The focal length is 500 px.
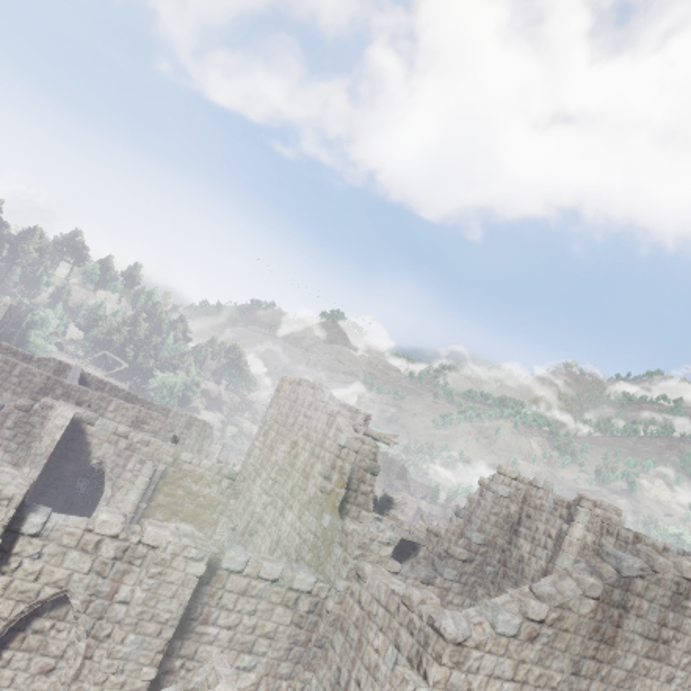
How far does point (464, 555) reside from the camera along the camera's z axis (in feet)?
73.0

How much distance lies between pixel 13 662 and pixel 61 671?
1113 mm

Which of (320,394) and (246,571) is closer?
(246,571)

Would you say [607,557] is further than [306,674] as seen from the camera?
No

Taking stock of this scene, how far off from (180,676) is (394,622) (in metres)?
5.92

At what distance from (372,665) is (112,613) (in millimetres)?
6680

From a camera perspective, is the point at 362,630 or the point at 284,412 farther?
the point at 284,412

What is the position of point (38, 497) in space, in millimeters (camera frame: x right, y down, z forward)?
(-14575, 7342, 24770)

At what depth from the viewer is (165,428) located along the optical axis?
1205 inches

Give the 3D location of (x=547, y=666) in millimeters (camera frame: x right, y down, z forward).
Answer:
(5000, 7936, 12113)

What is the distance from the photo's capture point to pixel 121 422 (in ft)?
98.0

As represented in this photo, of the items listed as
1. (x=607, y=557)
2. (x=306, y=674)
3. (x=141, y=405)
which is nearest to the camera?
(x=607, y=557)

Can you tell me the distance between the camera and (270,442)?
27.7 m

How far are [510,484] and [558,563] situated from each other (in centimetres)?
442

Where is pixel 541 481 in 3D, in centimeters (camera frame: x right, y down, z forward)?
(897, 628, 2241)

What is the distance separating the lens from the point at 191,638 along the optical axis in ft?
44.9

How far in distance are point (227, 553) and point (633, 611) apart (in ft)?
36.7

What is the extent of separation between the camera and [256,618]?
14.4m

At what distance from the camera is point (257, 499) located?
24261 mm

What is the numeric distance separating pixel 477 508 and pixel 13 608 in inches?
772

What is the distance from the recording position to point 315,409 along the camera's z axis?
949 inches

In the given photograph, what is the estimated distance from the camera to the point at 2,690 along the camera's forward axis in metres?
12.3

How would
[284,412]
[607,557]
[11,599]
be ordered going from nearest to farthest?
[11,599] < [607,557] < [284,412]
